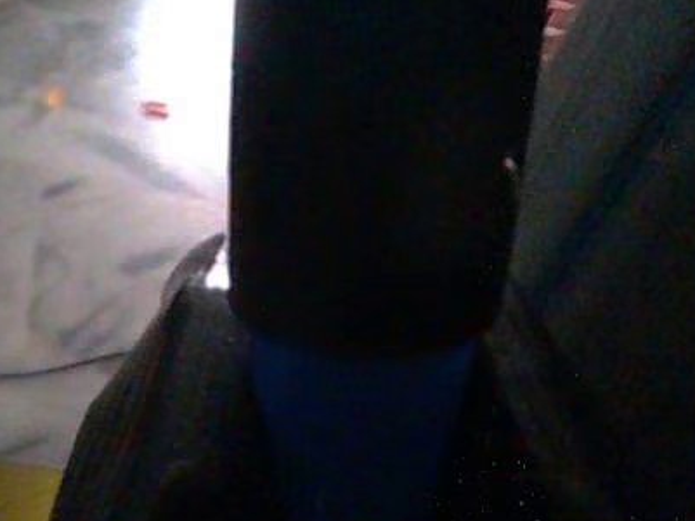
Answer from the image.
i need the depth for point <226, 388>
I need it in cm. About 6.2 cm.
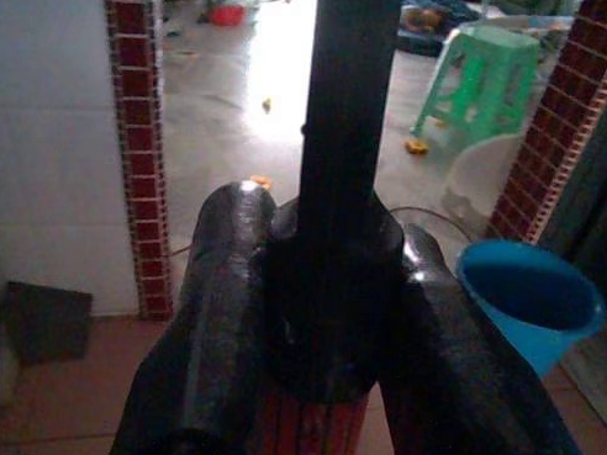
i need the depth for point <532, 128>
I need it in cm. About 120.3 cm.
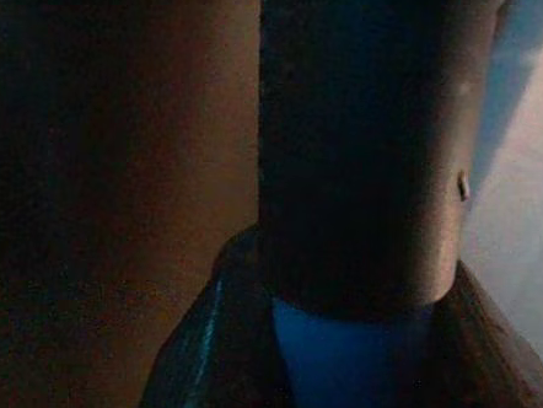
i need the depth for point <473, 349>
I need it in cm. About 6.1 cm.
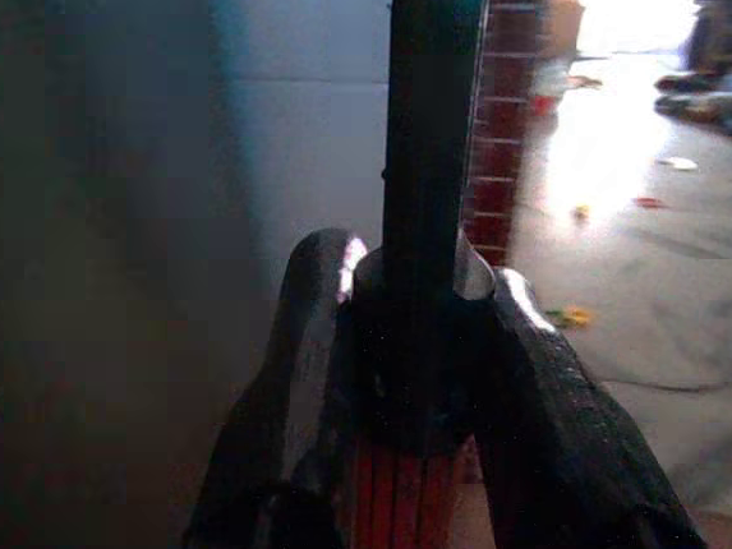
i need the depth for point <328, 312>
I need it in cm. About 7.7 cm.
